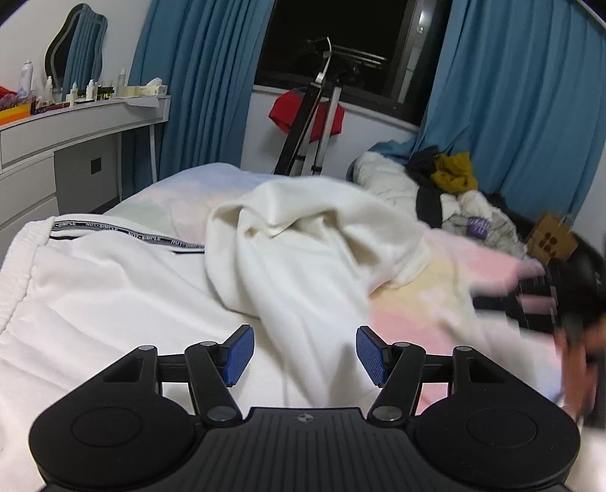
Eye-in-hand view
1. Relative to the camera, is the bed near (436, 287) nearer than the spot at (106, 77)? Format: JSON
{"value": true}
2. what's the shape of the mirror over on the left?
rounded with a curvy outline
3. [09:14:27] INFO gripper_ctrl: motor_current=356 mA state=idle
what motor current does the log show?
356 mA
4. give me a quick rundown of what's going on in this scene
it's a bedroom with white clothes spread out on a pastel bed, and a black gripper with blue-tipped fingers in the foreground. a white vanity with bottles and a mirror is on the left, and blue curtains hang by a dark window at the back. there's a pile of clothes on the far side of the bed, and part of a hand next to a blurry black device on the right.
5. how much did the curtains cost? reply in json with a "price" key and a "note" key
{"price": null, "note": "can't tell what the curtains cost from a photo"}
